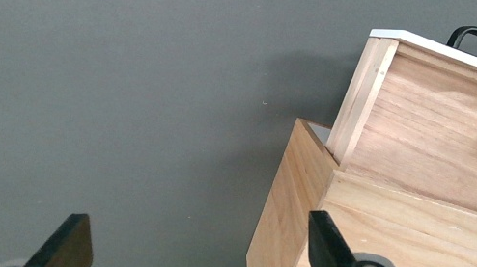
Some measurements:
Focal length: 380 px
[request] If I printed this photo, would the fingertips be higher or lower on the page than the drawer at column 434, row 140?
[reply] lower
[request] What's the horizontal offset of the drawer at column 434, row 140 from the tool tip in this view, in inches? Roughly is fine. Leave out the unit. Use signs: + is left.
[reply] -10
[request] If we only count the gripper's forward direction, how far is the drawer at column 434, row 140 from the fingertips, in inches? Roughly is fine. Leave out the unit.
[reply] 11
